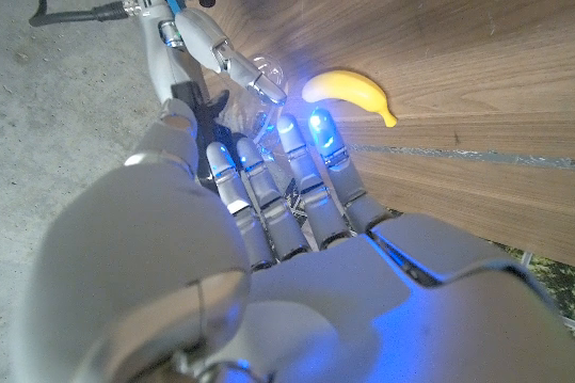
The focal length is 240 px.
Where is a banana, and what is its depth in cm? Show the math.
Position in the image: (336, 84)
Edge pixels: (309, 80), (386, 104)
Span in the image = √((386 − 309)² + (104 − 80)²) = 81 px
True span ≈ 12.6 cm
Distance from the camera = focal length × true span ÷ span in the image = 240 × 12.6 ÷ 81 = 37.3 cm
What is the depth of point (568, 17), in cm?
17.5
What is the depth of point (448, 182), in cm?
42.1
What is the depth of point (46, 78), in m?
0.605
